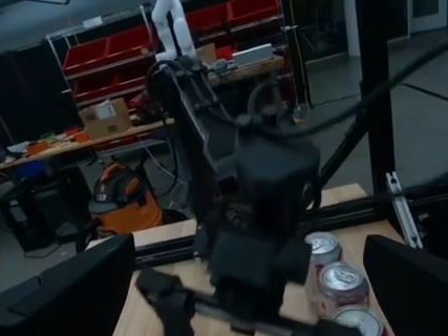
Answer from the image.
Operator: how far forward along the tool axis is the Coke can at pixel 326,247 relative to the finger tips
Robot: 13.4 inches
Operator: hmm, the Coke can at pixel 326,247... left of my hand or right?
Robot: Right
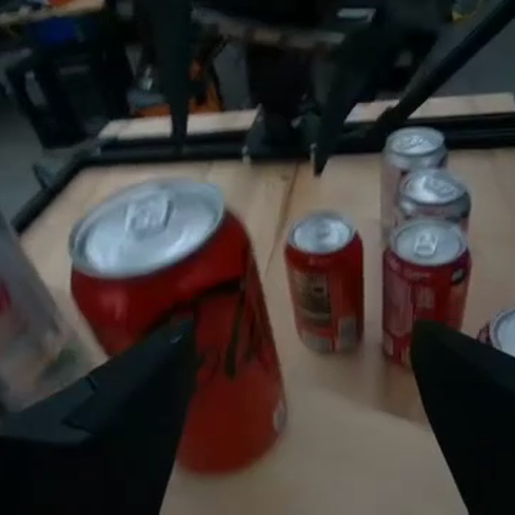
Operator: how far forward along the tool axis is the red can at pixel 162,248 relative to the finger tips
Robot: 1.6 inches
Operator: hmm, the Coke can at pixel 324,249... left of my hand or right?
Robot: Right
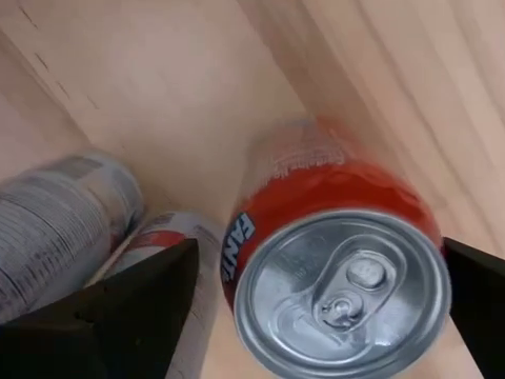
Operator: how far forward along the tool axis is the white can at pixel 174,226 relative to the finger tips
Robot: 2.6 inches
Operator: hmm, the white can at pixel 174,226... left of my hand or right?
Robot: Left
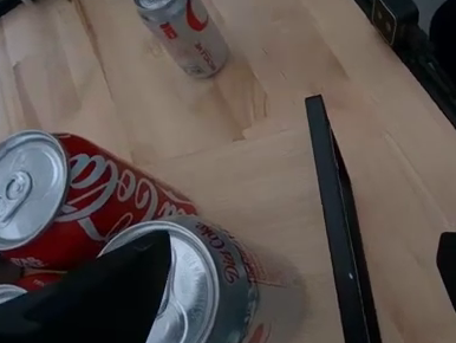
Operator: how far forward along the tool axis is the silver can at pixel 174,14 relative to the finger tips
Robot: 13.0 inches
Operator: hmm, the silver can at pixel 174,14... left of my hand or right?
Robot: Left
